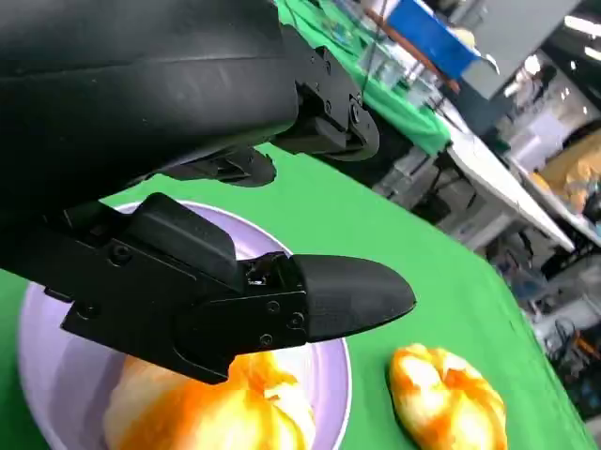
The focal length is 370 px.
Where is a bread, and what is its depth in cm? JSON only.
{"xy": [449, 408], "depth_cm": 27.0}
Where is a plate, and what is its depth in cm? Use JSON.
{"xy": [69, 374], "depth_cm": 17.5}
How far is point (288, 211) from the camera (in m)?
0.41
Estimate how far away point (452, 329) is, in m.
0.43
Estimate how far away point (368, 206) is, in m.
0.55
